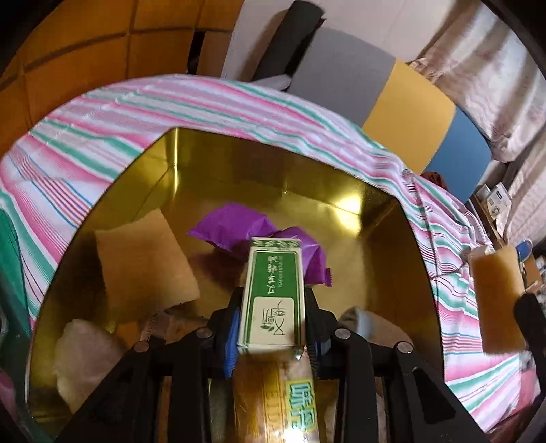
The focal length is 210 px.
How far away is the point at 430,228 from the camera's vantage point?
0.292 meters

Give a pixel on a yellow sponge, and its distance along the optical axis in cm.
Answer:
[143,258], 10.9 cm

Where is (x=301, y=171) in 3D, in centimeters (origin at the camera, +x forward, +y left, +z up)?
(21.8, -3.2, 7.2)

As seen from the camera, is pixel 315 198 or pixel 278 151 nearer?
pixel 278 151

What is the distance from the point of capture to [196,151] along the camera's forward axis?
20.3 cm

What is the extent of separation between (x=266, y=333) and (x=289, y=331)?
0.034 ft

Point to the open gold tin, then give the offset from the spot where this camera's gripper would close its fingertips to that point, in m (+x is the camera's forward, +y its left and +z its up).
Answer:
(239,164), offset (0.084, 0.035, 0.115)

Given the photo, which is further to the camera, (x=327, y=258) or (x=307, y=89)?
(x=307, y=89)

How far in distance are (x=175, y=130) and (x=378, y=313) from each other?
27.9 cm

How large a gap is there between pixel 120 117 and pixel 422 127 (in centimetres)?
109.1

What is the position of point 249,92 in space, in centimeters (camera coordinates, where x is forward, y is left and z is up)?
(38.3, 4.8, 32.6)

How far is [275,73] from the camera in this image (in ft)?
2.568

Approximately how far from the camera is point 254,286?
0.105m

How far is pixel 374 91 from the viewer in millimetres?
662

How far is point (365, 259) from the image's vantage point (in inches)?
8.59

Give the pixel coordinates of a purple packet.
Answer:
(228, 228)

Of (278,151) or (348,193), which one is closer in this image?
(278,151)

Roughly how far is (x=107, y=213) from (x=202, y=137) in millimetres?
123

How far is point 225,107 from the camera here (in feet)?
1.099

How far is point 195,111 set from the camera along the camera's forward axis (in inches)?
11.96
